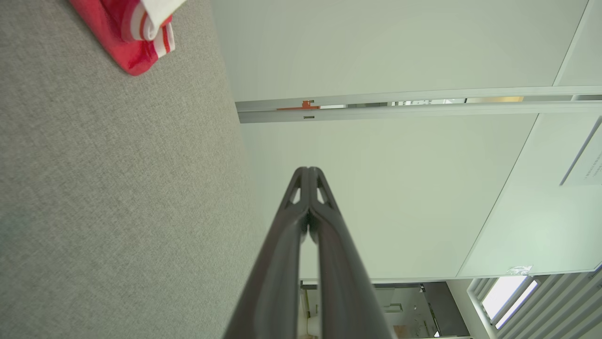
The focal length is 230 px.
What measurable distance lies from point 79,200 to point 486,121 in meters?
0.93

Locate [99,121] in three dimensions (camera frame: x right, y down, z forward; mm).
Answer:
(-136, -27, 151)

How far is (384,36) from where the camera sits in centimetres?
60.0

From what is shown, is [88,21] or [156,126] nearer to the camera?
[88,21]

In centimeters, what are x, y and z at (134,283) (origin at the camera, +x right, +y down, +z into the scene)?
(-13.2, 9.7, 17.7)

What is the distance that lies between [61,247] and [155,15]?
0.497 ft

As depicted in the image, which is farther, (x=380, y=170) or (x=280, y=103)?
(x=380, y=170)

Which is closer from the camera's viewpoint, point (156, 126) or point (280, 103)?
point (156, 126)

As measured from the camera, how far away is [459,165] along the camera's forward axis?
79.4 cm

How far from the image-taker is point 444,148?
0.76 meters

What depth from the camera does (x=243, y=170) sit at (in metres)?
0.42

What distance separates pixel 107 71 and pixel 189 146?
105 mm

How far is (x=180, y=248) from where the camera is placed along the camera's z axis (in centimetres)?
23.1

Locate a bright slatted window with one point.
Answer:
(508, 294)

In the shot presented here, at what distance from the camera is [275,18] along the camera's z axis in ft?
1.94

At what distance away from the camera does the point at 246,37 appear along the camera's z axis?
62.0 cm

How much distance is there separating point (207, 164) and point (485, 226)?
1.14 meters

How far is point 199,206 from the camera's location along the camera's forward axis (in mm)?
265
